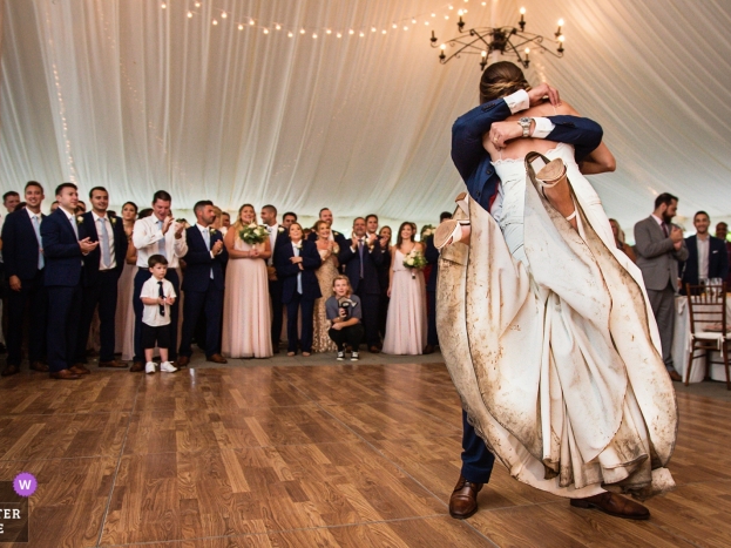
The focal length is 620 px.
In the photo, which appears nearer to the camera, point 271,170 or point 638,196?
point 271,170

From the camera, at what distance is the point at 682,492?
8.01ft

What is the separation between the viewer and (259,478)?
2.51 m

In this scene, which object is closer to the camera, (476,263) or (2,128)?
(476,263)

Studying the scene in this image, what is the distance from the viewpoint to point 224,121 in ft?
34.4

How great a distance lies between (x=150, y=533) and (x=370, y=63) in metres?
9.13

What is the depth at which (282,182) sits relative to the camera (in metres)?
12.6

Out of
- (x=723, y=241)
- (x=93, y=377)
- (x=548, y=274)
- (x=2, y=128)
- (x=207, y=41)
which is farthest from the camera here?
(x=2, y=128)

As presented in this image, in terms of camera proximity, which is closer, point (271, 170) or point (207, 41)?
point (207, 41)

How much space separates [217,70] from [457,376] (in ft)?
27.9

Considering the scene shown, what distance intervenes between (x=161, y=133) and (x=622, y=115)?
315 inches

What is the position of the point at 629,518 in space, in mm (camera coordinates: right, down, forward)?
(896, 828, 2113)

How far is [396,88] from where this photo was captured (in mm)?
10746

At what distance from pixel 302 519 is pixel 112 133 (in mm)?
9557

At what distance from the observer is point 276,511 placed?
2.13 metres

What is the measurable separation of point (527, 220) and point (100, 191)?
507 centimetres

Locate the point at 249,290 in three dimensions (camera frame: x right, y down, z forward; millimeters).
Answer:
(-1301, 184, 6941)

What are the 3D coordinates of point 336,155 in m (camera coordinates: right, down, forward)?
(-0.59, -2.36, 12.37)

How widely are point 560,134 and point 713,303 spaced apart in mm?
4445

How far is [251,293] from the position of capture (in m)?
6.94

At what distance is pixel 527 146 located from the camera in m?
2.01

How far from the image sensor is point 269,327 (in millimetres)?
7059

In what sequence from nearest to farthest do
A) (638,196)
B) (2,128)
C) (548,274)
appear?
1. (548,274)
2. (2,128)
3. (638,196)
